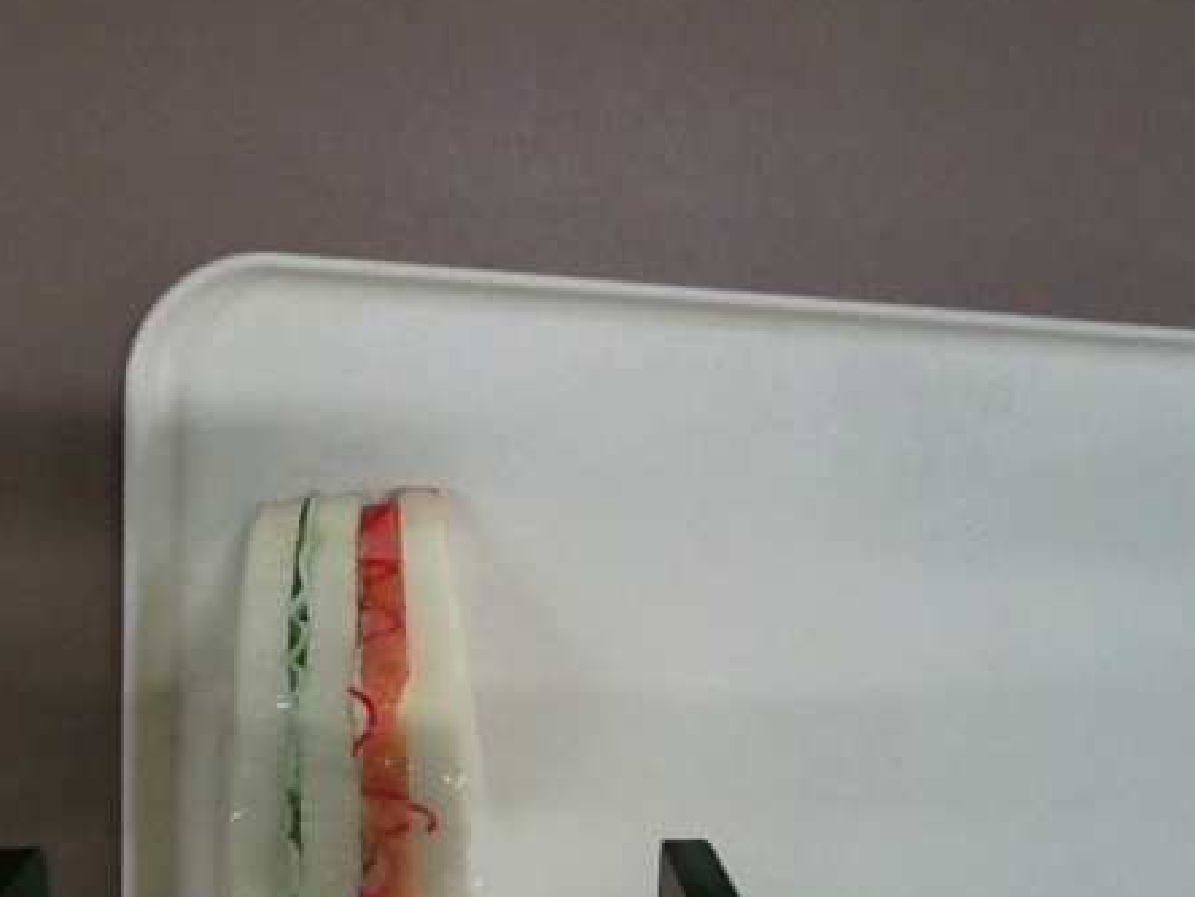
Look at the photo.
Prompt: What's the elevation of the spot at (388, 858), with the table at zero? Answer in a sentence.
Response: It's 7.7 centimeters up.

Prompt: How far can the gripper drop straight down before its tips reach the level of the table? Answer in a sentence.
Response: The tips are 11.8 centimeters up.

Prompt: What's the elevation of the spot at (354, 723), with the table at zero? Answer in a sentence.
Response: It's 6.5 centimeters up.

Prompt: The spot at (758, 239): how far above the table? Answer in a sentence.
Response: It's 0.0 centimeters up.

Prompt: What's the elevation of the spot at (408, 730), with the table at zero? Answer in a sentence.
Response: Its height is 6.4 centimeters.

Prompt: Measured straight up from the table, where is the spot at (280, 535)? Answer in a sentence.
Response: It's 1.8 centimeters up.

